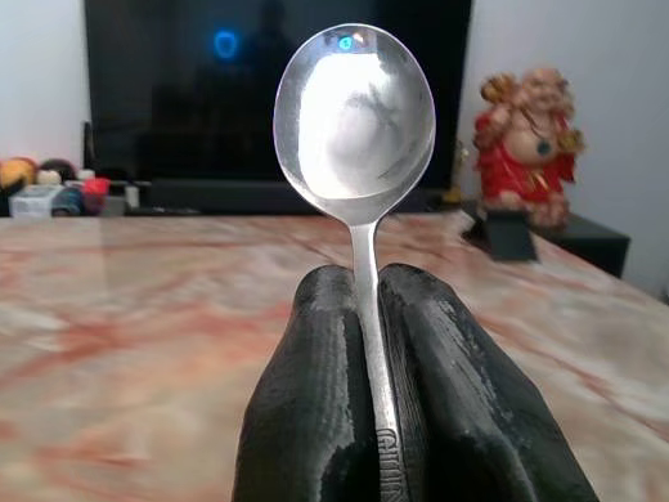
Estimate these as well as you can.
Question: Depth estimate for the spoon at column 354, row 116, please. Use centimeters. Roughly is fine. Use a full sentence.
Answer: In camera coordinates, the spoon at column 354, row 116 has a depth of 13 centimeters.

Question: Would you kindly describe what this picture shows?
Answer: A gripper with two black fingers holds a shiny metal spoon over a marble-patterned surface, with a dark screen and a red and gold laughing-Buddha figurine blurred in the background.

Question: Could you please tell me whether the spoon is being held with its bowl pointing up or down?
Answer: The spoon is held upright with its bowl pointing up.

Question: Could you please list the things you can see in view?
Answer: I can see a metal spoon, black gripper fingers, a marble-patterned surface, a large dark screen, a laughing-Buddha figurine, a small dark stand-like object and some blurry colourful items on the left.

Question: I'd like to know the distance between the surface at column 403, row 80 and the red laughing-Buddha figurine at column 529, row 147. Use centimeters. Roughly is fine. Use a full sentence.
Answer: The 3D distance between the surface at column 403, row 80 and the red laughing-Buddha figurine at column 529, row 147 comes to 150 centimeters.

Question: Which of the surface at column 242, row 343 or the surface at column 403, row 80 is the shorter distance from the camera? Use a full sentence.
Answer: Checking the surface at column 242, row 343 against the surface at column 403, row 80, the one with less depth is the surface at column 403, row 80.

